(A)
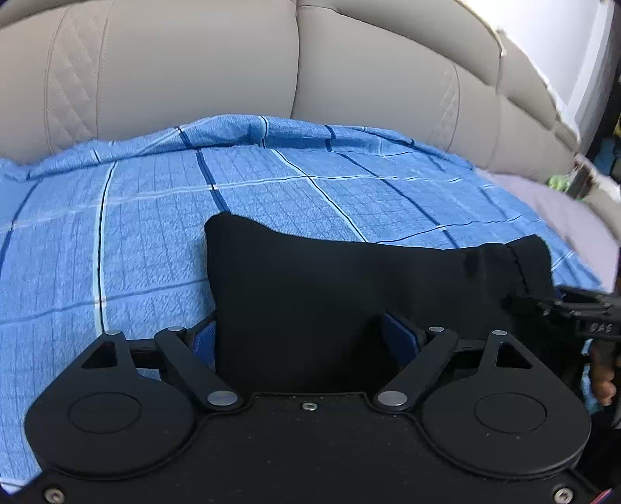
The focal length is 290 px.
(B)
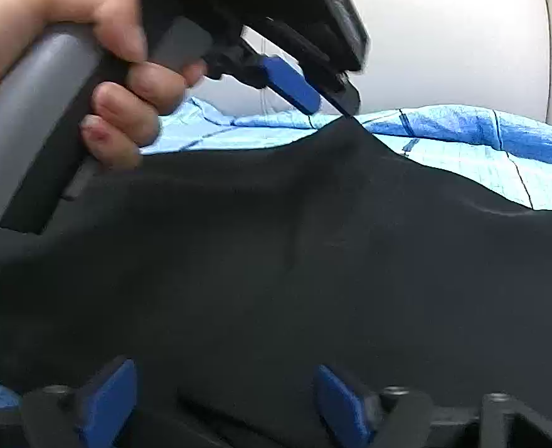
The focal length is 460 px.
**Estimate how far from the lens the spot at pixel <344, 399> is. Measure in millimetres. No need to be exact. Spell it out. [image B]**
one hundred four millimetres

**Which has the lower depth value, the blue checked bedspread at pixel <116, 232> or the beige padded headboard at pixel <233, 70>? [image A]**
the blue checked bedspread

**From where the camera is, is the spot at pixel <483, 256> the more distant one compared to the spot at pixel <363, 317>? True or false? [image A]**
true

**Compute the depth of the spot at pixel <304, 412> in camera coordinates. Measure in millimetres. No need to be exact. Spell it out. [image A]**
fifty-six millimetres

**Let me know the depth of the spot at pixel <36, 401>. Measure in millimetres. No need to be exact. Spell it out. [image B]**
seventy-nine millimetres

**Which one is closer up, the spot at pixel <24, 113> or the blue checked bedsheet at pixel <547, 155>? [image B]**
the spot at pixel <24, 113>

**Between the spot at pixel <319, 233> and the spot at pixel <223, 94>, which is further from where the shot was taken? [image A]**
the spot at pixel <223, 94>

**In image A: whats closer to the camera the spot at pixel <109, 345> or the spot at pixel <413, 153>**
the spot at pixel <109, 345>

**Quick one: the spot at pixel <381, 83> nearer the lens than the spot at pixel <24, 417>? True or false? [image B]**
false

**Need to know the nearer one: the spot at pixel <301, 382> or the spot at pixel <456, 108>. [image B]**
the spot at pixel <301, 382>

